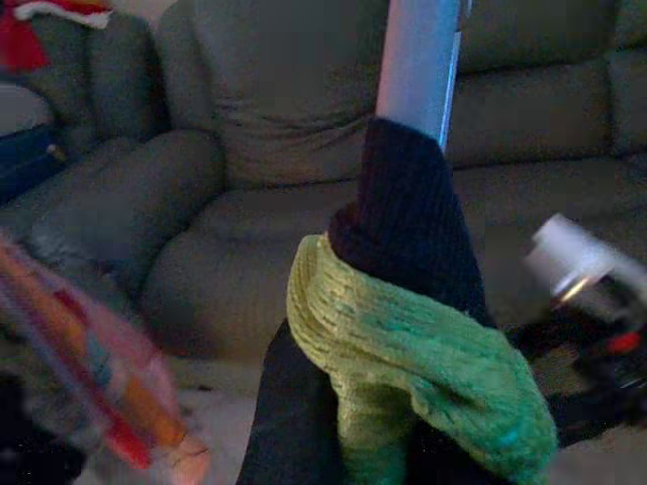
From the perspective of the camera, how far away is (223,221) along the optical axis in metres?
0.920

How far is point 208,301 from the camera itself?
75.2 centimetres

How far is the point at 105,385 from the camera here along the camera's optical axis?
0.496m

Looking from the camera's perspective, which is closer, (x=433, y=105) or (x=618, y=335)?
(x=433, y=105)

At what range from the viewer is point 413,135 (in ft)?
0.199

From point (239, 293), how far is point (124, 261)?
0.225 metres

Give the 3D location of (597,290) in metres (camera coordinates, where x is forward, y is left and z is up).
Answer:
(0.181, -0.122, -0.022)

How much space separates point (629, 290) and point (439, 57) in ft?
0.563

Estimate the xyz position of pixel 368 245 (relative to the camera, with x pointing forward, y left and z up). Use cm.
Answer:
(5.7, -0.6, 0.0)

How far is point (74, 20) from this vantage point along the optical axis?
1.129 m

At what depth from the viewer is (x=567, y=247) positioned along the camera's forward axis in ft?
0.665

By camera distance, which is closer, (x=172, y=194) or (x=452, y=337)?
(x=452, y=337)

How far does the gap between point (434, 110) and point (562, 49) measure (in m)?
1.063

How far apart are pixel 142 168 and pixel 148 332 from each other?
36.6 centimetres

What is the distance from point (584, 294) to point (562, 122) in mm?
903

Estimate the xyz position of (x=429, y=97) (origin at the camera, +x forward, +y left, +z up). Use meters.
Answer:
(0.062, -0.016, 0.022)

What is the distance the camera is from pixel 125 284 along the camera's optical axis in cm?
76.3

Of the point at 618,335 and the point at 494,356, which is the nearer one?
the point at 494,356

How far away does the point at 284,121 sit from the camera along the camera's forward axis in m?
1.031

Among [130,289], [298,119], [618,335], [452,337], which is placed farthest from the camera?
[298,119]

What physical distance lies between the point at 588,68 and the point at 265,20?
2.436 feet

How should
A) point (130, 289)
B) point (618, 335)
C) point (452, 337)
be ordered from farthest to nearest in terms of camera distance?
point (130, 289) > point (618, 335) > point (452, 337)

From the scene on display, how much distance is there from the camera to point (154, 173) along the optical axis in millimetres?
904
